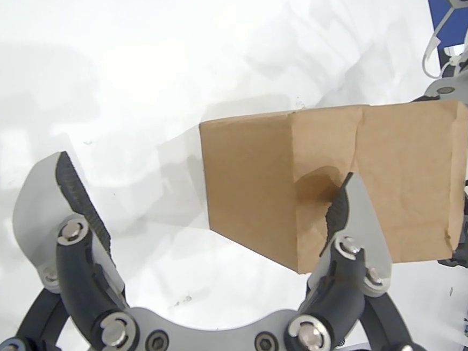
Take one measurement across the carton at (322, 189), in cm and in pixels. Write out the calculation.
Actual size ≈ 14.7 cm
Opposite edges: (207, 201), (465, 175)
Size in pixels = √((465 − 207)² + (201 − 175)²) = 259 px
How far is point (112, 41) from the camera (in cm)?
14.7
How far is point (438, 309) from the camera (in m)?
3.28
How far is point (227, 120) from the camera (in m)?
0.15
